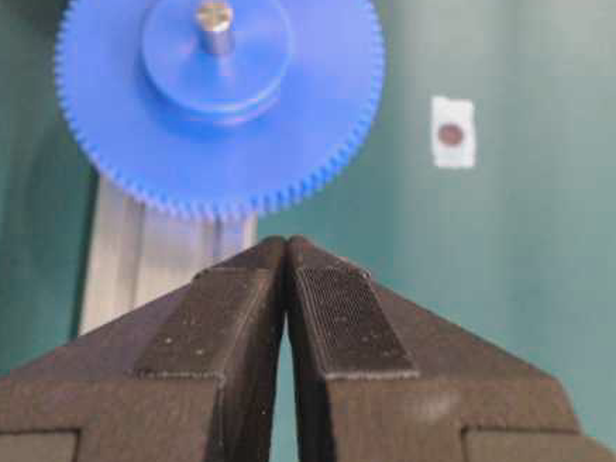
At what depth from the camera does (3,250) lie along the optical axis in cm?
36.8

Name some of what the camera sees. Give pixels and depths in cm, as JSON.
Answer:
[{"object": "small gear", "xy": [219, 65], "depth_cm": 32.3}, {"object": "shaft", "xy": [213, 17], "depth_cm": 30.7}]

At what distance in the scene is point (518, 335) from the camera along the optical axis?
14.18 inches

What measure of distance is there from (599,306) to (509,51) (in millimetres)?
120

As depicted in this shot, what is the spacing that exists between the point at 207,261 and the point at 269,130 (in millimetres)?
58

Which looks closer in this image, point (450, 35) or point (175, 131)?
point (175, 131)

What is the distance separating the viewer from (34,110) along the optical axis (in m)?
0.390

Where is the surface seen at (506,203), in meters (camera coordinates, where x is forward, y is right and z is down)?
(0.378, 0.084, -0.012)

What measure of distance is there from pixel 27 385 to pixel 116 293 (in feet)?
0.867

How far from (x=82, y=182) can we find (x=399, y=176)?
0.134 meters

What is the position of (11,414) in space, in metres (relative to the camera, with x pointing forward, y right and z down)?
(0.079, -0.026, 0.016)

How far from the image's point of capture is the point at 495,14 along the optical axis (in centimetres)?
40.7

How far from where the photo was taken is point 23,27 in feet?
1.324

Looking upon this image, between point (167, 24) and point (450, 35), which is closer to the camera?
point (167, 24)

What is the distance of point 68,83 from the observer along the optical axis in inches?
13.17

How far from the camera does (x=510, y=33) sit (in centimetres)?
40.4

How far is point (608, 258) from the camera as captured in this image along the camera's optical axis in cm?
37.2
